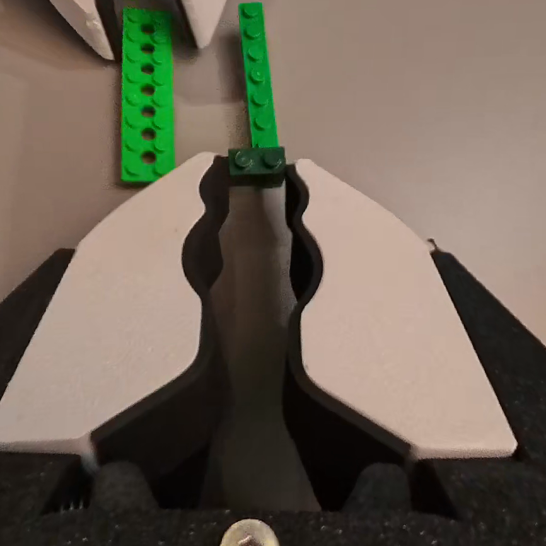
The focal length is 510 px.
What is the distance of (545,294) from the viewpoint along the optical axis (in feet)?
0.529

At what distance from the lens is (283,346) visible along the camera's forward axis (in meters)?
0.150

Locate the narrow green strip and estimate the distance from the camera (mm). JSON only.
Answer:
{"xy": [259, 81], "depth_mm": 154}

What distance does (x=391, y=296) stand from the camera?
3.41 inches

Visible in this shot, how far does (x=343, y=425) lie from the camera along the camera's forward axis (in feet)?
0.233

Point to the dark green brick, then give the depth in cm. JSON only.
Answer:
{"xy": [257, 165], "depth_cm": 13.7}

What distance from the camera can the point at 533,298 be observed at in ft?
0.526

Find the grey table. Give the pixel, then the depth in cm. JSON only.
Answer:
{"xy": [502, 186], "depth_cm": 16.7}

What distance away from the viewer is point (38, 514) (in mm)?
59

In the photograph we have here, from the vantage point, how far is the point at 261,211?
0.515ft

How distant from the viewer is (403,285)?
8.9cm
